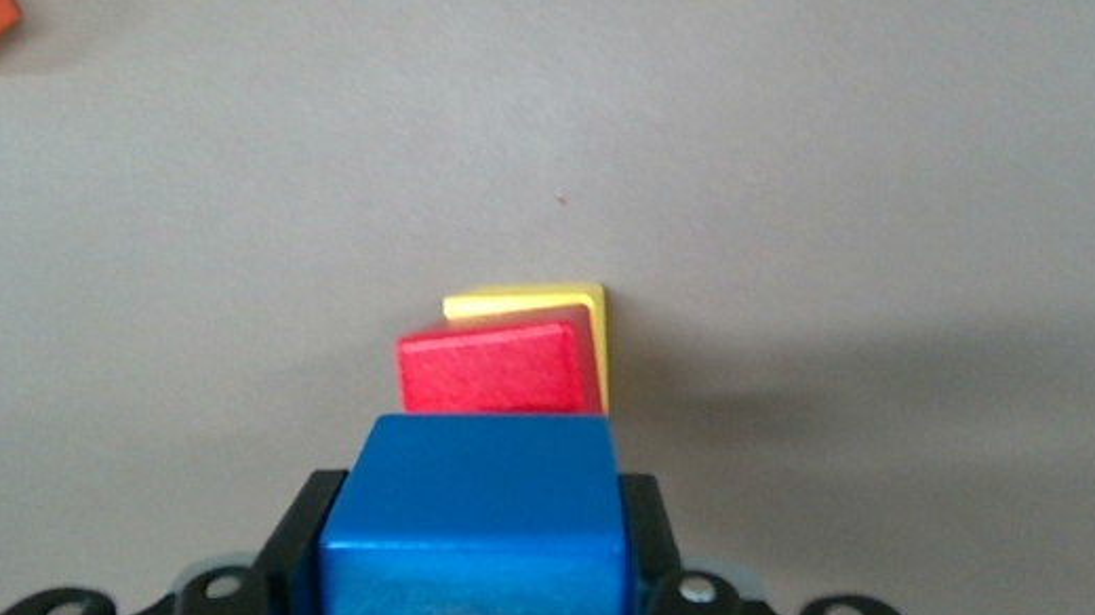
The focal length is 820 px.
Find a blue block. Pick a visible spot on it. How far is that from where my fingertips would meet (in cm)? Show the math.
Where the fingertips would meet: at (488, 519), depth ≈ 16.4 cm
Blue block: at (474, 540), depth ≈ 13.0 cm
Ahead = object depth - fingertip depth = 13.0 - 16.4 = -3.4 cm
Right of the fingertips ≈ 0.0 cm
Down from the fingertips ≈ -0.9 cm
Straight-line distance = √(ahead² + right² + down²) = √((-3.4)² + 0.0² + (-0.9)²) = 3.5 cm
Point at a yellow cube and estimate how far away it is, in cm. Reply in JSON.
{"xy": [483, 302], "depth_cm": 29.2}
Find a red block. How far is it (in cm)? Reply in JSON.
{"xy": [529, 361], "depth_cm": 21.3}
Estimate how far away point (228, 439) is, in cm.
33.8
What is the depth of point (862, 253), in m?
0.298
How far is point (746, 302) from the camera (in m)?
0.305
